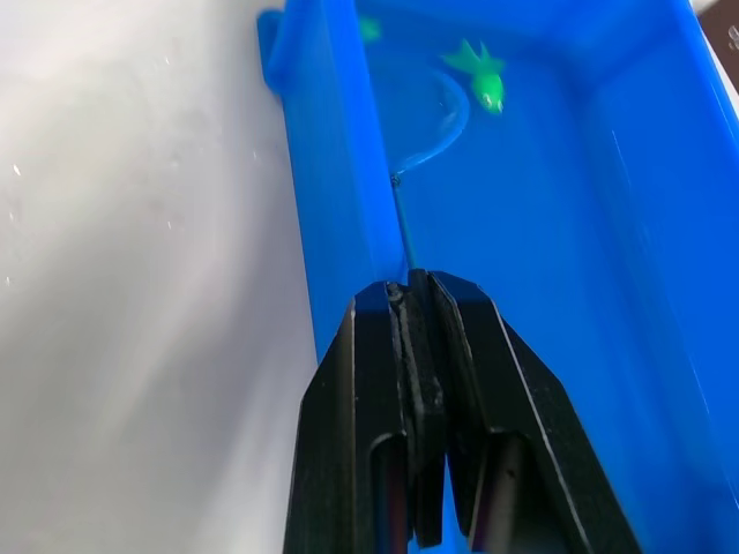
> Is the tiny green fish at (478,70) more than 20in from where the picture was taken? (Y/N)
N.
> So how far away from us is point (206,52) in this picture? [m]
~0.196m.
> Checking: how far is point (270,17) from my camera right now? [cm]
~18.9cm.
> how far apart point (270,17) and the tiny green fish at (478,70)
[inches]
~4.3in.
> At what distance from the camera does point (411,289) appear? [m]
~0.087m.
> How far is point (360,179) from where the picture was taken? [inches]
~4.3in.
